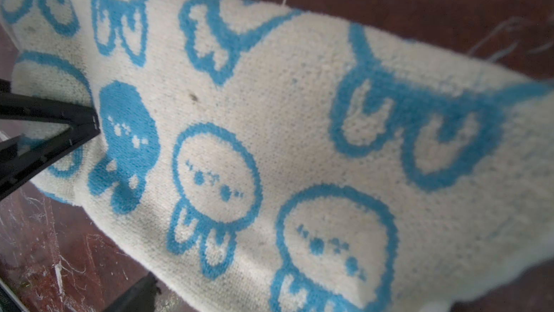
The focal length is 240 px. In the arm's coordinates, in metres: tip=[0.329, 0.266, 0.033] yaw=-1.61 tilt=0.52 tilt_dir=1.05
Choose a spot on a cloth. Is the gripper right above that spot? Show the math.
Cloth: pixel (334, 174)
Where the gripper would land: (276, 277)
Gap right in the image ~ 0.021 m
Gap up in the image ~ 0.046 m
Image right, in the arm's axes = (cos(yaw), sin(yaw)) = (cos(-1.61), sin(-1.61)) = (-0.039, -0.999)
Image up, in the arm's axes = (-sin(yaw), cos(yaw)) = (0.999, -0.039)
Move = gap right * image right + gap up * image up = 0.021 * (-0.039, -0.999) + 0.046 * (0.999, -0.039) = (0.045, -0.023) m
Goal = tip + move = (0.329, 0.266) + (0.045, -0.023) = (0.374, 0.243) m
Length of the move = sqrt(0.045**2 + (-0.023)**2) = 0.051 m
Lined up (within 0.02 m)? 0.051 >= 0.02, so no
